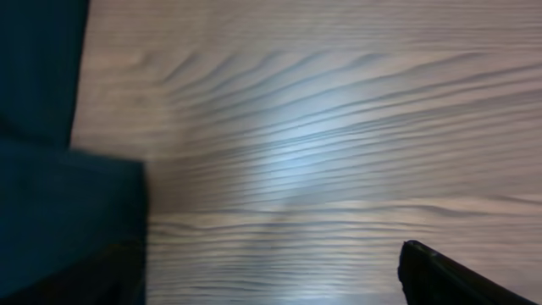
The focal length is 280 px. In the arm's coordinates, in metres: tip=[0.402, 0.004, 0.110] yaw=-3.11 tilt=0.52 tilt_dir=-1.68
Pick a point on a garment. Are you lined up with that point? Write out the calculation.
Garment: at (74, 194)
Going straight down, the gripper lands at: (258, 206)
Offset right in the image ≈ -0.134 m
Offset up in the image ≈ 0.009 m
Image right, in the arm's axes = (cos(yaw), sin(yaw)) = (cos(-3.11), sin(-3.11)) = (-1.000, -0.032)
Image up, in the arm's axes = (-sin(yaw), cos(yaw)) = (0.032, -1.000)
Move = offset right × image right + offset up × image up = -0.134 × (-1.000, -0.032) + 0.009 × (0.032, -1.000) = (0.134, -0.005) m
New position = tip + move = (0.402, 0.004) + (0.134, -0.005) = (0.536, -0.001) m
Distance to move = √(0.134² + (-0.005)²) = 0.134 m
Lined up (within 0.02 m)? 0.134 ≥ 0.02, so no
